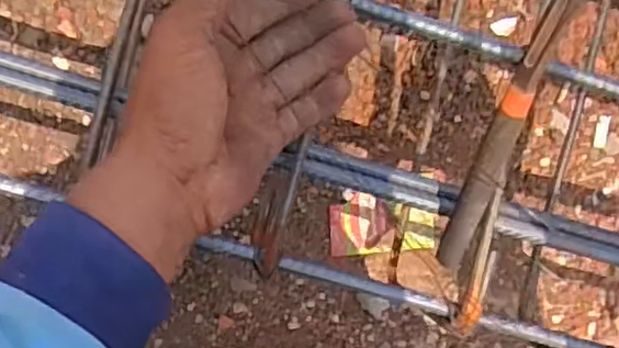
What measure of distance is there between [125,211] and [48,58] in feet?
0.994

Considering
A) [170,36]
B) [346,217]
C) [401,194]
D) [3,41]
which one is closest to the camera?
[170,36]

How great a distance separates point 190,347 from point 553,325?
0.326 meters

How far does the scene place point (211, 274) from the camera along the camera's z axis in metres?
0.576

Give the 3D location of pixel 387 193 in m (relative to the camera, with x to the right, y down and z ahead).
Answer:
(0.046, 0.012, 0.422)

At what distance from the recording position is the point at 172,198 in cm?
30.3

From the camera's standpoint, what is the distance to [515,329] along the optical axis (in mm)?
429

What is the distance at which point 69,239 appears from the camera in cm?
27.7

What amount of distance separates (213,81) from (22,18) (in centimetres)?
30.5

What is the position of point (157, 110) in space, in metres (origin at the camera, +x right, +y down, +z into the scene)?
(-0.066, -0.027, 0.300)

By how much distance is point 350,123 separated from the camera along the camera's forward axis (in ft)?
1.947

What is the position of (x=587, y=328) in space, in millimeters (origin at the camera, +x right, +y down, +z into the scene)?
(252, 141, 646)

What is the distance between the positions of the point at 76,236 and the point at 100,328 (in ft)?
0.126

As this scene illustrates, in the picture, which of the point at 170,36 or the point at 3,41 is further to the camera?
the point at 3,41

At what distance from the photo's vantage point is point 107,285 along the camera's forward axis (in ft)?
0.911

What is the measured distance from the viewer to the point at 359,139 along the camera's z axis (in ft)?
1.955

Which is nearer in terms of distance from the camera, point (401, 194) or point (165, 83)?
point (165, 83)

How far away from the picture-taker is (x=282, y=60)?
0.376m

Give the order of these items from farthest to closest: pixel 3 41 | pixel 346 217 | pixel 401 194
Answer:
pixel 346 217 > pixel 3 41 > pixel 401 194

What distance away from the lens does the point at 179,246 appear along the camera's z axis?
1.013 ft

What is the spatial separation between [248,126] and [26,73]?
0.441 feet

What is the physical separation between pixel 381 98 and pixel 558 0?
0.282 meters

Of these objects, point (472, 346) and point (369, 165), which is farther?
point (472, 346)
